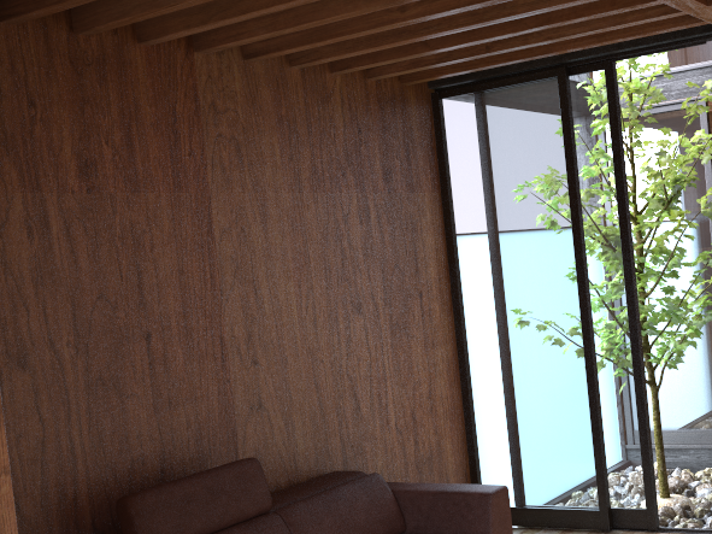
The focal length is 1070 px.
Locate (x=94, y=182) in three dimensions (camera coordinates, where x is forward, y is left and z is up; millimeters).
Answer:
(3773, 882, 284)

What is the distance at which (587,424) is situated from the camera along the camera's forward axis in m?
5.14

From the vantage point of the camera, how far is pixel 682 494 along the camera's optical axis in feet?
20.6

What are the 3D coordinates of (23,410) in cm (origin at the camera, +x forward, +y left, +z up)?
(347, 103, -45)

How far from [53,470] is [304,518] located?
94 cm

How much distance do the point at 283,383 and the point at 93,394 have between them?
3.14ft

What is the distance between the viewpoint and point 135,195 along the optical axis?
12.8 feet

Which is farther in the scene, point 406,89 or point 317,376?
point 406,89

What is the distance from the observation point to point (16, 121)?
3.55 metres

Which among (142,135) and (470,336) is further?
(470,336)

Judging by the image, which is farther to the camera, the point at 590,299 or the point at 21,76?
the point at 590,299

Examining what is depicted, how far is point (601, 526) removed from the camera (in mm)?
5104

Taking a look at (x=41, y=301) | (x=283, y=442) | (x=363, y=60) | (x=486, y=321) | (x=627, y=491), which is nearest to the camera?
(x=41, y=301)

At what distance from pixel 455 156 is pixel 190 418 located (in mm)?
2169

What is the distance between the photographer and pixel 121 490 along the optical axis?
3736 millimetres

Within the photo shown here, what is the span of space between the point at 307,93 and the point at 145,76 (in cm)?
92

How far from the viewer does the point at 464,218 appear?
5.49m

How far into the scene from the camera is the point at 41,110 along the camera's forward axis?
11.9 ft

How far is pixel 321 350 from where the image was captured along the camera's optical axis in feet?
15.3

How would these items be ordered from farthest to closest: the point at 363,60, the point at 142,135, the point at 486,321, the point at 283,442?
the point at 486,321, the point at 363,60, the point at 283,442, the point at 142,135

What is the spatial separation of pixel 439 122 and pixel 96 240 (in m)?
2.29

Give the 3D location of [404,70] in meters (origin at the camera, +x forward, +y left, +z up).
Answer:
(4.98, -0.23, 0.91)

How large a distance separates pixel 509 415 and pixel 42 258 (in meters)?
2.66
